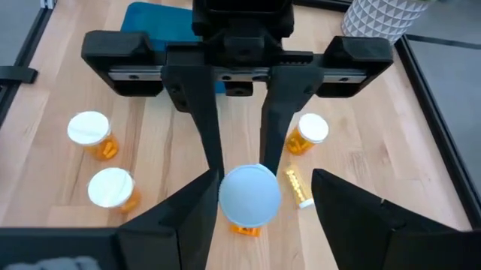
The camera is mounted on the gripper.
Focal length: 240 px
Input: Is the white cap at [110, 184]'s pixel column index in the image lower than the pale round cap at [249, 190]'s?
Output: yes
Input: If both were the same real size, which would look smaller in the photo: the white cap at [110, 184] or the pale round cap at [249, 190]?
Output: the white cap
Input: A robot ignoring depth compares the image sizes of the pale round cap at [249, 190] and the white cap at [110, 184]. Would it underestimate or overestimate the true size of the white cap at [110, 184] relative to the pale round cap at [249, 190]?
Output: underestimate
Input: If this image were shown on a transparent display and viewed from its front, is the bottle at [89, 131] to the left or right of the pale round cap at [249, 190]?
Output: left
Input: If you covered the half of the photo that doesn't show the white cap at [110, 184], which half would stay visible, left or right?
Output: left
